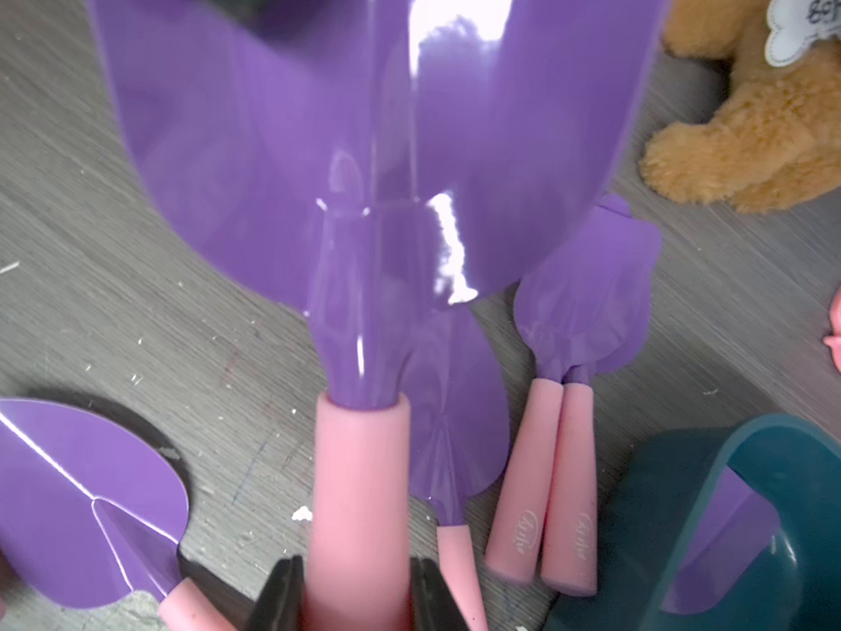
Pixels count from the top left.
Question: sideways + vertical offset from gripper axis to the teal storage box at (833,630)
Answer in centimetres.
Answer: Go 27.4 centimetres to the right and 16.5 centimetres down.

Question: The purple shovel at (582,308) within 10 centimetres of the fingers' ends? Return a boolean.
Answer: False

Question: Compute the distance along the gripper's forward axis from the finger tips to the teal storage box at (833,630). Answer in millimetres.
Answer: 90 millimetres in the pointing direction.

